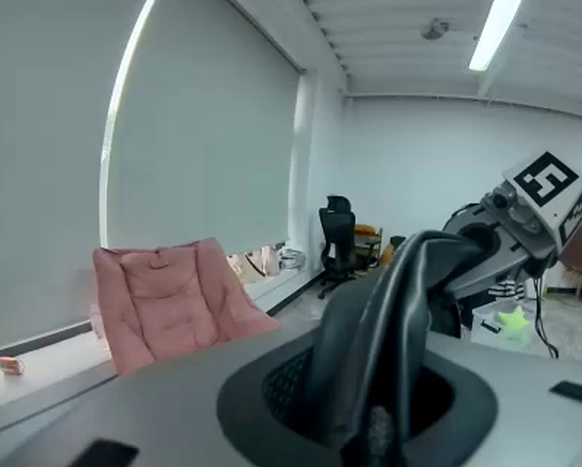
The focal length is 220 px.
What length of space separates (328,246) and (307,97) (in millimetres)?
1819

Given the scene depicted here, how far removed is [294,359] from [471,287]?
199 millimetres

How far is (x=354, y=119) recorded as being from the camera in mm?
3198

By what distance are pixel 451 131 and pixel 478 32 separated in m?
1.534

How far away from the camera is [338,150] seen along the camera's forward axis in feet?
10.692

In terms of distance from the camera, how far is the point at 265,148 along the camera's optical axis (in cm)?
206.8

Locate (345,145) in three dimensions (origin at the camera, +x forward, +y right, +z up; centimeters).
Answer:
(330.5, 84.5, 142.4)

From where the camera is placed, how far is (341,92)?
9.972ft

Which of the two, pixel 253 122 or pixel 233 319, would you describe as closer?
pixel 233 319

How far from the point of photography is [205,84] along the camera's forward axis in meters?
1.345

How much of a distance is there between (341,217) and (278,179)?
0.786 metres

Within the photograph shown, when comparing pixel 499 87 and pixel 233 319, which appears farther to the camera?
pixel 499 87

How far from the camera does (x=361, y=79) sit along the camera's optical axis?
9.663ft

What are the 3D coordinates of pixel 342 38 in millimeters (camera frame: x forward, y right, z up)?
(2013, 490, 2318)

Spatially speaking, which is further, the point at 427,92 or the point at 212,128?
the point at 427,92

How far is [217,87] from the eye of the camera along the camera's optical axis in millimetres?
1437

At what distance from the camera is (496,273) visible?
0.517 ft

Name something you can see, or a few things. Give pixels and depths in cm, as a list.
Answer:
- strap [389, 308]: 7.6 cm
